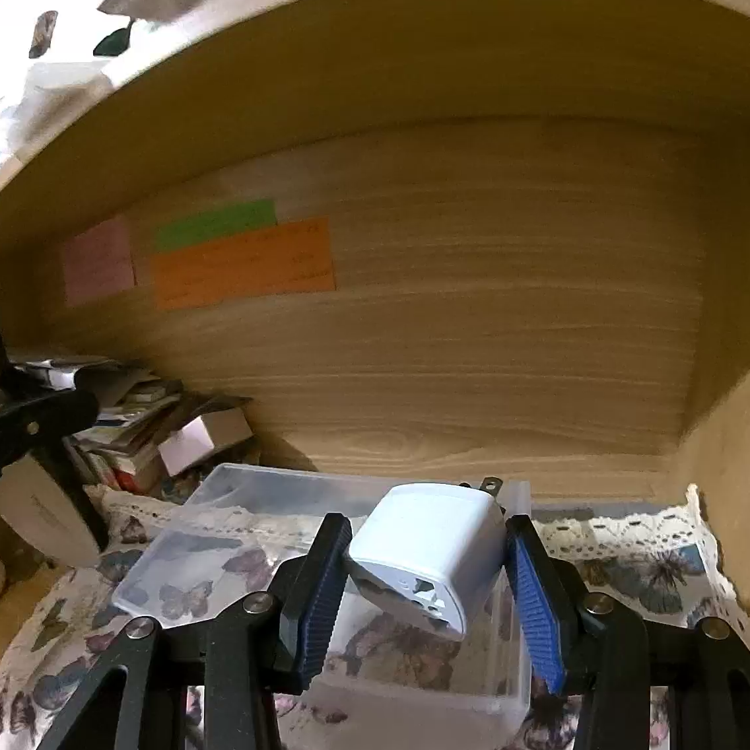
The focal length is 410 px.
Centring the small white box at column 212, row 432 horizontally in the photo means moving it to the right.
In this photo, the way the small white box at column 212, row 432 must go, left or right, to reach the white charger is right.
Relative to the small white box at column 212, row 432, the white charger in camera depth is closer.
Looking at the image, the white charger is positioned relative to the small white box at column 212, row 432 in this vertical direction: down.
